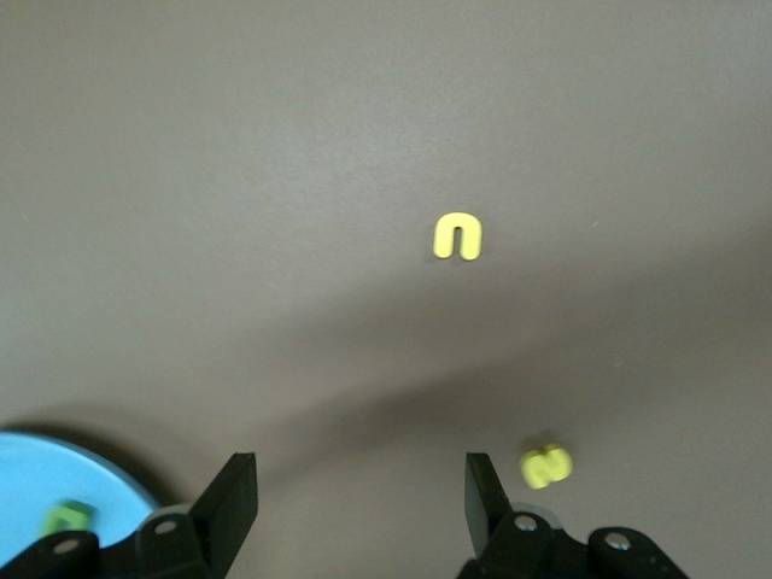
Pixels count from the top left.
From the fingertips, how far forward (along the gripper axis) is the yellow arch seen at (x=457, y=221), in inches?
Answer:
3.6 in
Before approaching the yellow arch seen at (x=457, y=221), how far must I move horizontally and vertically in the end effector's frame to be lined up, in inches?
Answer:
1.8 in to the right, then 3.7 in up
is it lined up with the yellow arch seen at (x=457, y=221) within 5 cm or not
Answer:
no
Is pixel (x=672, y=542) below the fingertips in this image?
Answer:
yes
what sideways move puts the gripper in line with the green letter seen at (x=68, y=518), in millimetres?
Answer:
174 mm to the left
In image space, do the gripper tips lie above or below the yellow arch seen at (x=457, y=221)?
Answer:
below
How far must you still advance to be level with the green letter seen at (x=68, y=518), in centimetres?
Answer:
9.5 cm
